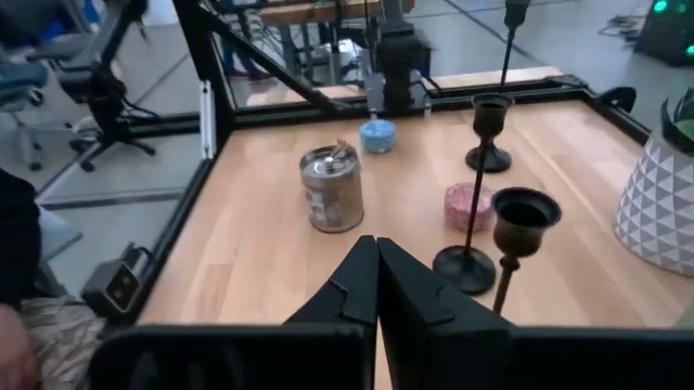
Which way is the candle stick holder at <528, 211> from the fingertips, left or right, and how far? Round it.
Right: 9 centimeters.

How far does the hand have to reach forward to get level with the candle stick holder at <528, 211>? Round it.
7 centimeters.

